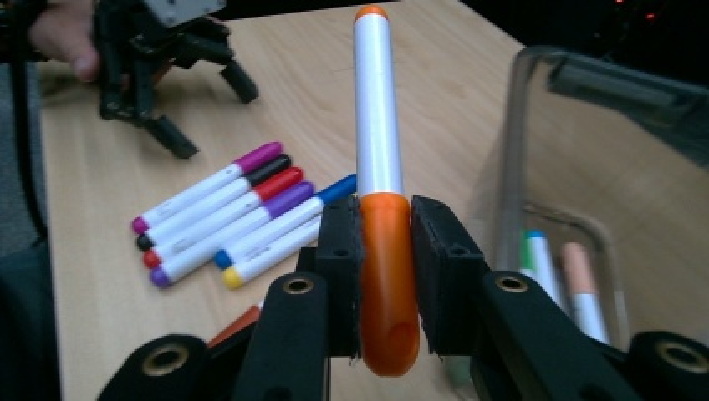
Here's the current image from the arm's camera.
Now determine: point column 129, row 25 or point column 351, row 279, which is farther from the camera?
Point column 129, row 25.

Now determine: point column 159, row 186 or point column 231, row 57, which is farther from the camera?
Point column 231, row 57.

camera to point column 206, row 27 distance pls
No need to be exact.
33 cm.

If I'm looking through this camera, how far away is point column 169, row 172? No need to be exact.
30 cm.

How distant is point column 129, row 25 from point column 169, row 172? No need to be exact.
12 cm.

